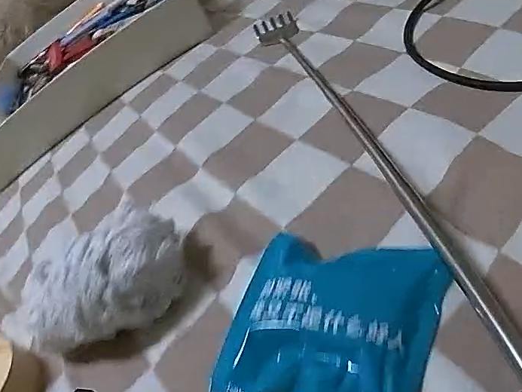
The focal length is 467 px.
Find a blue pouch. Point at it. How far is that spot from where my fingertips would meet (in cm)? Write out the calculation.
Where the fingertips would meet: at (313, 388), depth ~ 12.9 cm
Blue pouch: at (332, 337), depth ~ 13.2 cm
Ahead = object depth - fingertip depth = 13.2 - 12.9 = 0.3 cm
Right of the fingertips ~ 0.5 cm
Down from the fingertips ~ -1.4 cm
Straight-line distance = sqrt(ahead**2 + right**2 + down**2) = sqrt(0.3**2 + 0.5**2 + (-1.4)**2) = 1.5 cm
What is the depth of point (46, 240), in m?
0.27
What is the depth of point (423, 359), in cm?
13.1
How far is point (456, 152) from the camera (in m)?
0.17
